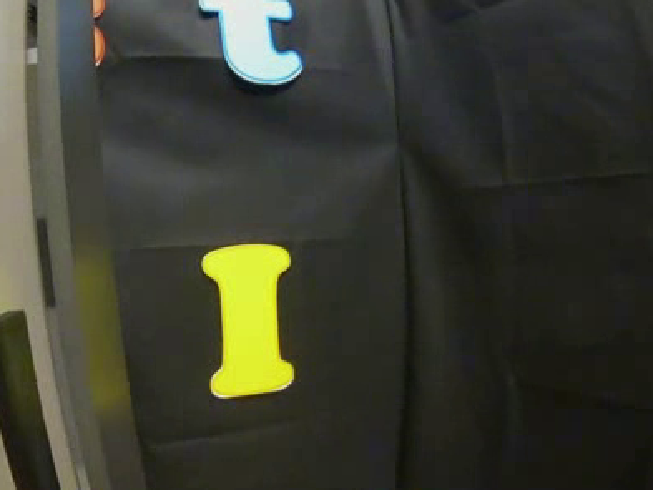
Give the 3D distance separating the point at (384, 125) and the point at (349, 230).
A string stretched from the point at (384, 125) to the point at (349, 230) would measure 11.8 in.
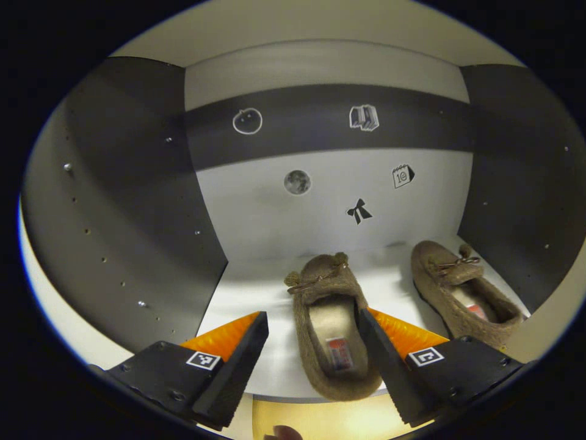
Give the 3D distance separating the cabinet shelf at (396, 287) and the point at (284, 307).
A string stretched from the cabinet shelf at (396, 287) to the point at (284, 307) would measure 6.8 in.
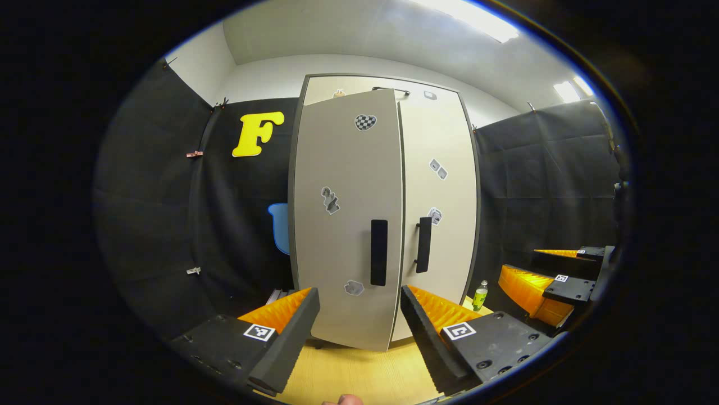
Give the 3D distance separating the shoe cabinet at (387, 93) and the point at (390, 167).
A string stretched from the shoe cabinet at (387, 93) to the point at (390, 167) would measure 7.6 in.
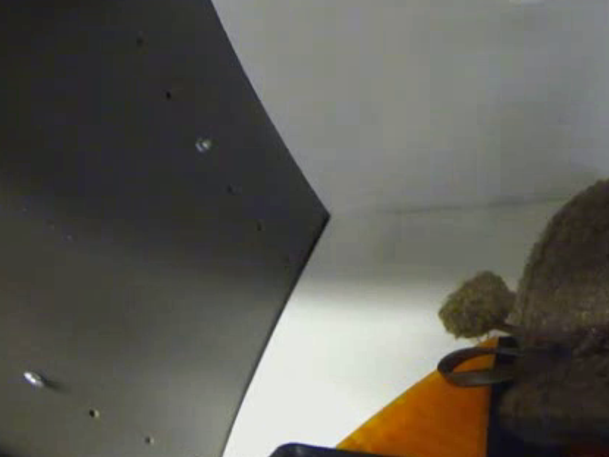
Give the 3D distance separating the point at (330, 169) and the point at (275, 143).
A string stretched from the point at (330, 169) to the point at (275, 143) would measure 1.5 in.
